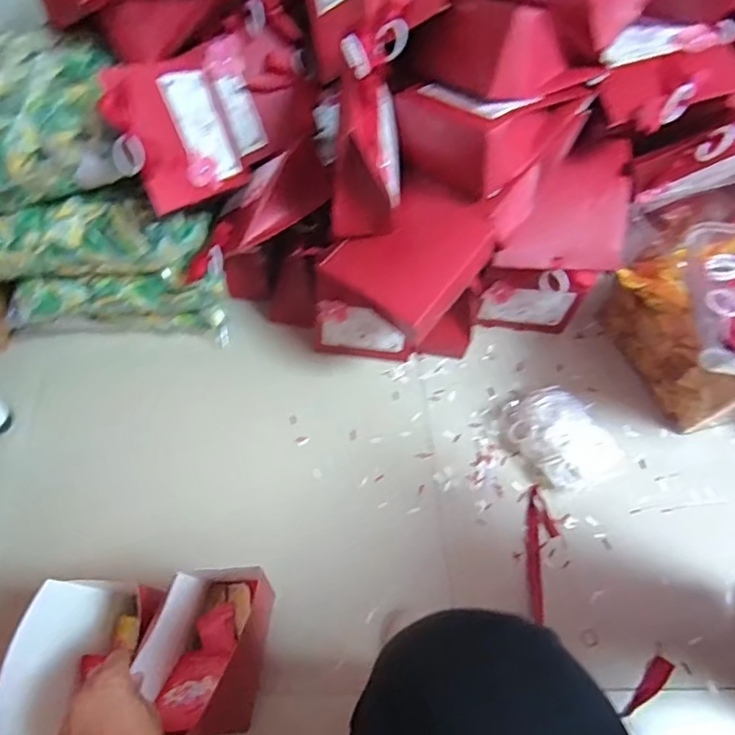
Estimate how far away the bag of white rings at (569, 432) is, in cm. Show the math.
Endpoints: (520, 395), (591, 484)
True size ≈ 15.8 cm
Size in the image = sqrt((591 - 520)^2 + (484 - 395)^2) = 114 px
Focal length ≈ 550 px
Depth = focal length * true size / size in the image = 550 * 15.8 / 114 = 76.2 cm
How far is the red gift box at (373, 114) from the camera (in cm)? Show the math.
Endpoints: (370, 28), (365, 237)
True size ≈ 23.7 cm
Size in the image = sqrt((370 - 365)^2 + (237 - 28)^2) = 209 px
Depth = focal length * true size / size in the image = 550 * 23.7 / 209 = 62.4 cm
